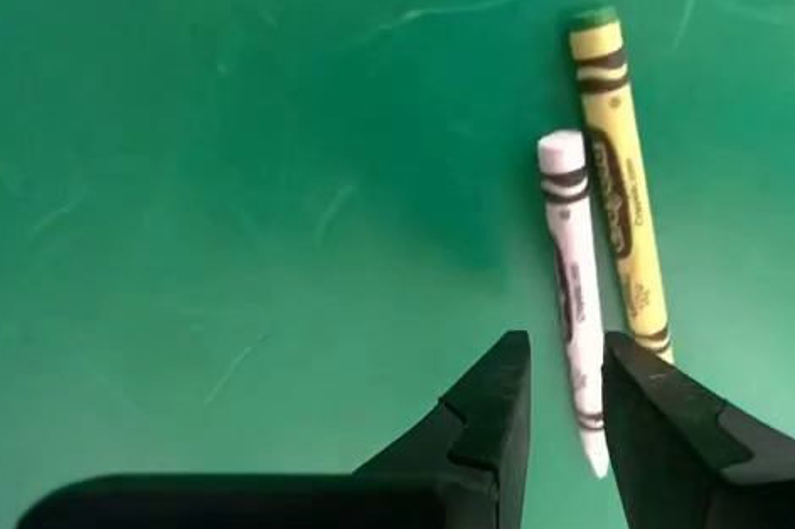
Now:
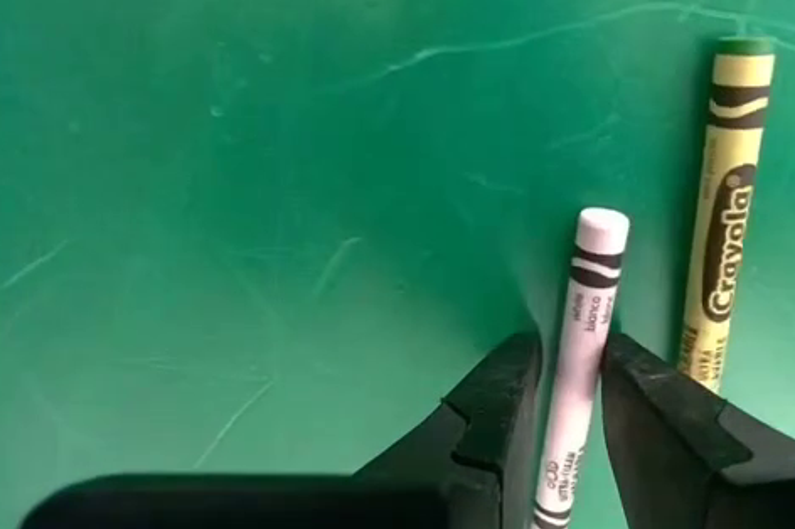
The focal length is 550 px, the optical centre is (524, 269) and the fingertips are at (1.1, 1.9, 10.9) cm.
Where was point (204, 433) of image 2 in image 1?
[209, 378]
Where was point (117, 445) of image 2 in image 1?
[125, 393]
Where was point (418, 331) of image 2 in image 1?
[409, 273]
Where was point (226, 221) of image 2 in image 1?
[232, 173]
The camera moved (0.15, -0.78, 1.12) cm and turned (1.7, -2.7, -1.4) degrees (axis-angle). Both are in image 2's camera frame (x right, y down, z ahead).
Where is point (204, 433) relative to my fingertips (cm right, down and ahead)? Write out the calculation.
Same point in image 1: (209, 378)
Lens distortion: small
Without the rotation = (209, 378) rotated by (-1.7, 2.7, 1.4) degrees = (238, 385)
Parallax in y = 385 - 433 = -48 px
Pixels from centre = 385 - 269 = 116 px
Depth = (focal length · move down - pixels from centre · move ahead) / parallax = (550 · (-0.78) - 116 · 1.12) / (-48) = (-429 - 129.92) / (-48) = -558.92 / (-48) = 11.6 cm
Right of the camera = (x - centre x) · depth / focal length = (204 - 524) · 11.6 / 550 = -6.7 cm
Down from the camera = (y - centre y) · depth / focal length = (433 - 269) · 11.6 / 550 = 3.5 cm
From the fingertips = (right, down, depth) - fingertips = (-6.7, 3.5, 11.6) - (1.1, 1.9, 10.9) = (-7.8, 1.6, 0.7) cm
Between the fingers? no
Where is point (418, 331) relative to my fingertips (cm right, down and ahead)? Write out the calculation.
Same point in image 1: (409, 273)
Lens distortion: small
Without the rotation = (409, 273) rotated by (-1.7, 2.7, 1.4) degrees = (435, 287)
Parallax in y = 287 - 331 = -44 px
Pixels from centre = 287 - 269 = 18 px
Depth = (focal length · move down - pixels from centre · move ahead) / parallax = (550 · (-0.78) - 18 · 1.12) / (-44) = (-429 - 20.16) / (-44) = -449.16 / (-44) = 10.2 cm
Right of the camera = (x - centre x) · depth / focal length = (418 - 524) · 10.2 / 550 = -2.0 cm
Down from the camera = (y - centre y) · depth / focal length = (331 - 269) · 10.2 / 550 = 1.1 cm
From the fingertips = (right, down, depth) - fingertips = (-2.0, 1.1, 10.2) - (1.1, 1.9, 10.9) = (-3.1, -0.8, -0.7) cm
Between the fingers? maybe
